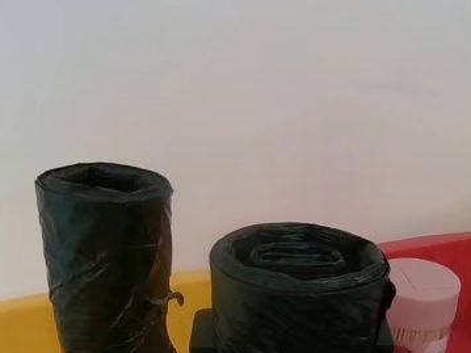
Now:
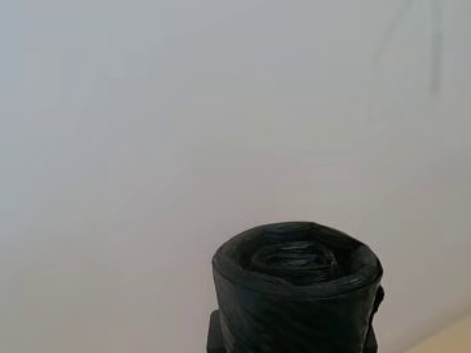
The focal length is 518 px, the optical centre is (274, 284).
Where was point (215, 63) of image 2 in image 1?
out of view
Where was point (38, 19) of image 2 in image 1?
out of view
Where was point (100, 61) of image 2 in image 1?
out of view
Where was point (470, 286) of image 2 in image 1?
out of view
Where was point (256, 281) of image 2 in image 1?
moved
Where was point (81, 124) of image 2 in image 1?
out of view
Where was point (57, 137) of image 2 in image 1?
out of view
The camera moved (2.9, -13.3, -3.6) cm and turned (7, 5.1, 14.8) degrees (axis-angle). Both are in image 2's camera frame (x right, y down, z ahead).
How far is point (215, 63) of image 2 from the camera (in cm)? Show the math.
Match in image 1: out of view, so can't triangulate
Depth ≈ 40.4 cm
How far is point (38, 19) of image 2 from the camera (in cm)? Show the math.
Match in image 1: out of view, so can't triangulate
Depth ≈ 33.2 cm
